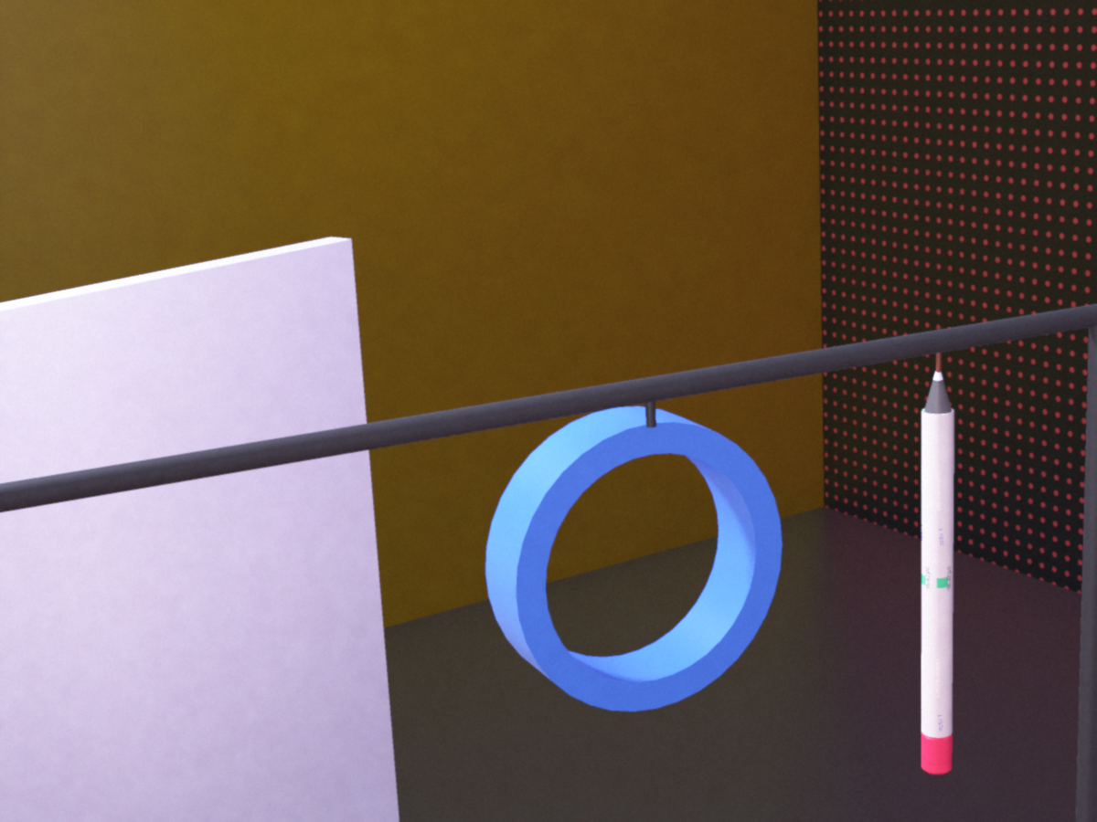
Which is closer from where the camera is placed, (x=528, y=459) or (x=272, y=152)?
(x=528, y=459)

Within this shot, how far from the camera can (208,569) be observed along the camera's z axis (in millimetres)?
1077

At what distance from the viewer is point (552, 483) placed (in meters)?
0.529

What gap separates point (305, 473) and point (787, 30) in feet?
11.024

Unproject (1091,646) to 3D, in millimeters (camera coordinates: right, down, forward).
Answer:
(200, 87, 635)

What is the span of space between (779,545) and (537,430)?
137.67 inches

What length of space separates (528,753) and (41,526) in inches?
93.36

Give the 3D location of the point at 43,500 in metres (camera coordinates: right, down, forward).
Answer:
(-0.135, 0.024, 0.460)

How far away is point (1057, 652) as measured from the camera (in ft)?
11.803

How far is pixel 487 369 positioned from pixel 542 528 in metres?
3.433

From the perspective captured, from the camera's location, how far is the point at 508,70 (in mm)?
3844

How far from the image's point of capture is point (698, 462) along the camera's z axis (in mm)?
568

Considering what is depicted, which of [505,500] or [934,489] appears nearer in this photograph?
[505,500]

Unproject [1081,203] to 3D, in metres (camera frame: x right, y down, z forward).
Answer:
(1.145, -0.447, 3.712)

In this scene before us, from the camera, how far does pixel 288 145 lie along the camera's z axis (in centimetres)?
359.0

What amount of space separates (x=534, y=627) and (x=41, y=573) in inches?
20.99

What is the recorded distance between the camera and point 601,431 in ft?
1.772

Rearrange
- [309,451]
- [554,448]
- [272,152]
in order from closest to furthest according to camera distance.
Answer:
[309,451]
[554,448]
[272,152]

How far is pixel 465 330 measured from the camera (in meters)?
3.907

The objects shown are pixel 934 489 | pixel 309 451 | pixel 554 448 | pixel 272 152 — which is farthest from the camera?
pixel 272 152

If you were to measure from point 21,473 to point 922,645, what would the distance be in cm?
56.1

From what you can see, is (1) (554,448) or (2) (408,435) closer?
(2) (408,435)

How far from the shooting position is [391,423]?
1.641 ft
